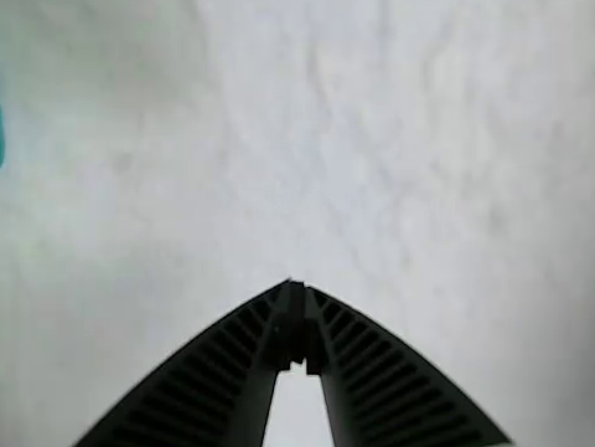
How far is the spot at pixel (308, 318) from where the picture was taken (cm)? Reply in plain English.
The spot at pixel (308, 318) has a depth from the camera of 12.4 centimeters.
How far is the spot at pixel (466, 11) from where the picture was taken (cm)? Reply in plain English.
The spot at pixel (466, 11) has a depth from the camera of 15.3 centimeters.
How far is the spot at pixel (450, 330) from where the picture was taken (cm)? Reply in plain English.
The spot at pixel (450, 330) has a depth from the camera of 19.9 centimeters.
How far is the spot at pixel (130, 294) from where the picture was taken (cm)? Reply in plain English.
The spot at pixel (130, 294) has a depth from the camera of 19.7 centimeters.
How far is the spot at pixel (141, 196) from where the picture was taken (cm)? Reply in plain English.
The spot at pixel (141, 196) has a depth from the camera of 18.1 centimeters.
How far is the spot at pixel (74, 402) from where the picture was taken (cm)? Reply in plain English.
The spot at pixel (74, 402) has a depth from the camera of 21.9 centimeters.
